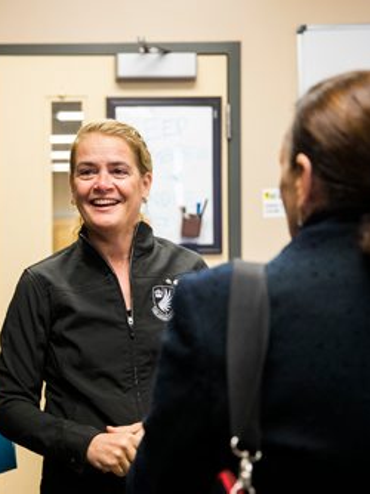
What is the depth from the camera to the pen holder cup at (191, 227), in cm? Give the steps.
Edge pixels: (191, 213), (191, 239)
Real span across the view ≈ 10.9 cm
Span in the image = 239 - 213 = 26 px
Focal length ≈ 720 px
Distance from the camera = focal length × real span / span in the image = 720 × 10.9 / 26 = 301.8 cm
